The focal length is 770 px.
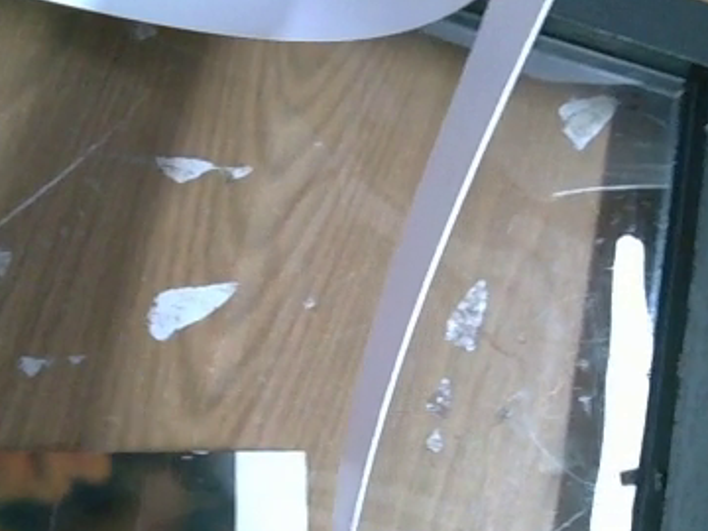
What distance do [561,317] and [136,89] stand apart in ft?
0.40

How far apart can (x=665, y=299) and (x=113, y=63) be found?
153 millimetres

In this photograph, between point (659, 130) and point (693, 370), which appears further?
point (659, 130)

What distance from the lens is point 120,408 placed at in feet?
0.57

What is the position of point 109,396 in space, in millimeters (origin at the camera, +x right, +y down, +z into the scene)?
(-57, 30, 174)

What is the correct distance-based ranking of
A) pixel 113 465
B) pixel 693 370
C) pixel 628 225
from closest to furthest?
1. pixel 113 465
2. pixel 693 370
3. pixel 628 225

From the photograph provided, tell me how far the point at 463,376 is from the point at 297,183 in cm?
6.4

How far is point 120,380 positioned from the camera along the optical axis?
6.92 inches

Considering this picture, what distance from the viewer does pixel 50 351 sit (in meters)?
0.17

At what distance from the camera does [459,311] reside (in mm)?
198

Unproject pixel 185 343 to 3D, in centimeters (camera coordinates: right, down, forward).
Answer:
(-4.0, 1.9, 18.1)

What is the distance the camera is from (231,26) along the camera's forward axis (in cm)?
18.7

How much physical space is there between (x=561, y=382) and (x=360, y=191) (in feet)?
0.23

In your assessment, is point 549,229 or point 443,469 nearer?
point 443,469

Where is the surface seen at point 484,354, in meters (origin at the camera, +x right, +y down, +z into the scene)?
(0.033, 0.023, 0.197)

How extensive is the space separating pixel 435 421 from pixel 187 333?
0.211 ft

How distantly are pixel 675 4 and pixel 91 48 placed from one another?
0.491 ft

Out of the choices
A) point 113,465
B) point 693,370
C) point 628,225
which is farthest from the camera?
point 628,225

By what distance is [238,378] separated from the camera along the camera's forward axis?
18.2cm

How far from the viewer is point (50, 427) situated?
0.17 m

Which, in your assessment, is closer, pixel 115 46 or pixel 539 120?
pixel 115 46

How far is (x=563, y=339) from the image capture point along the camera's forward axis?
203 millimetres

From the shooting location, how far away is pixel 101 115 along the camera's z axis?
0.620 feet
